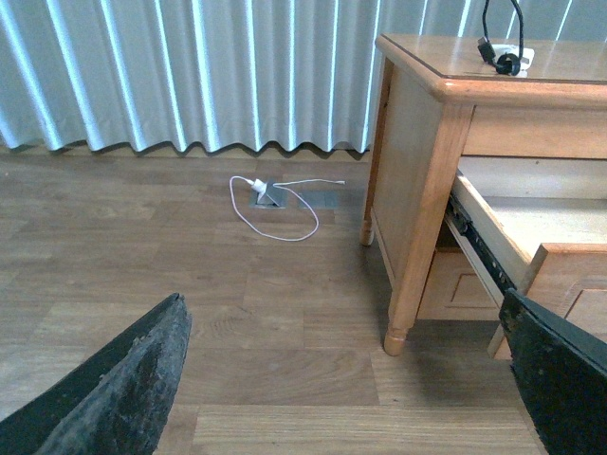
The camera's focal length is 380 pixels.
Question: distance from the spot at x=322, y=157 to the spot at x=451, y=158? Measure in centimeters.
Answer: 108.4 cm or so.

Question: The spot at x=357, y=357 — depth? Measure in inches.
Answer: Roughly 28.4 in.

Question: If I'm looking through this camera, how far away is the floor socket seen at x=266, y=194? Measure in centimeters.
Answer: I'd say 123.3 cm.

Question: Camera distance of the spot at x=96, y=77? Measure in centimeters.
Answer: I'd estimate 128.6 cm.

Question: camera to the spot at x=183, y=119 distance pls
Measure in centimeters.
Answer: The camera is 140.4 cm from the spot at x=183, y=119.

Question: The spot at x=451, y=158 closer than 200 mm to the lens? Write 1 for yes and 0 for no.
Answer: 0

